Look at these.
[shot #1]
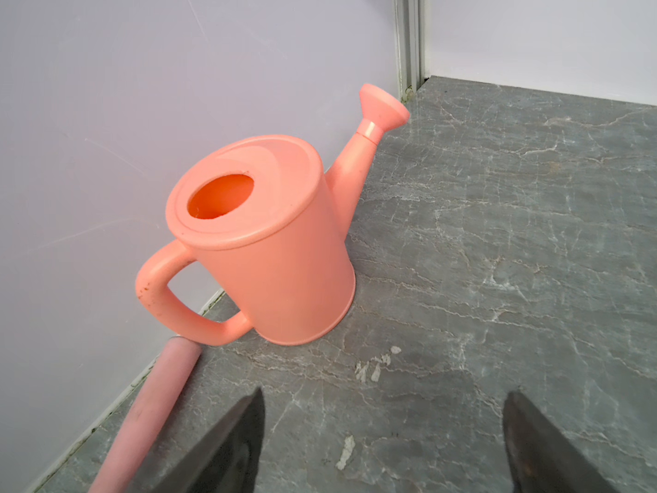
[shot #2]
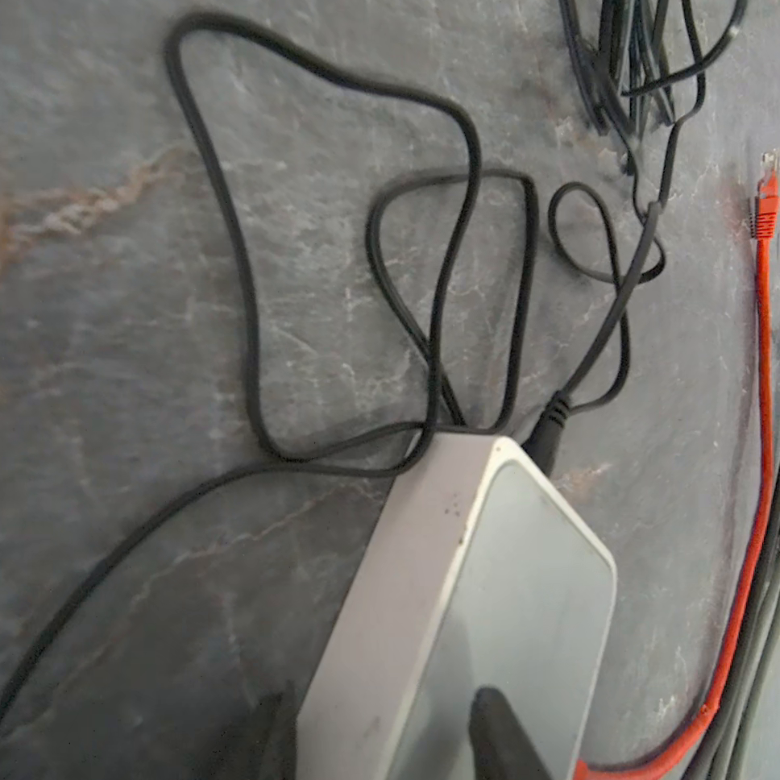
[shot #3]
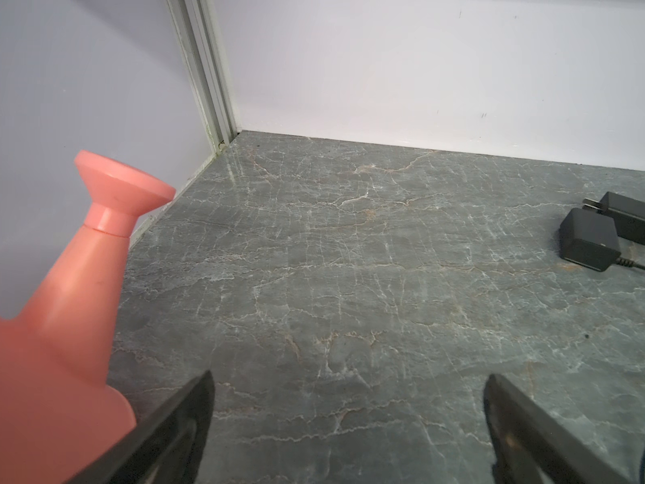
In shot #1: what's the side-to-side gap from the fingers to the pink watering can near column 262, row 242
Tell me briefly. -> 5.9cm left, approximately.
